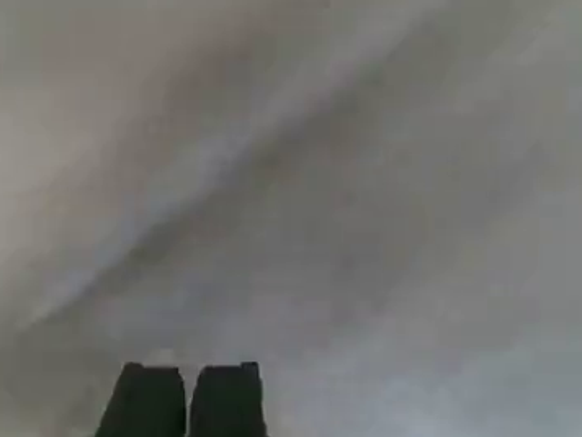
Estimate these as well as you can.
[INFO] extra depth of the spot at (331, 403) over the spot at (522, 5): 1.6 inches
[INFO] distance from camera to the spot at (561, 241): 7.0 inches
[INFO] farther item, the spot at (414, 344) vs the spot at (391, 18): The spot at (414, 344)
[INFO] distance from camera to the spot at (22, 208): 5.7 inches
[INFO] measured depth of the spot at (574, 256): 7.1 inches
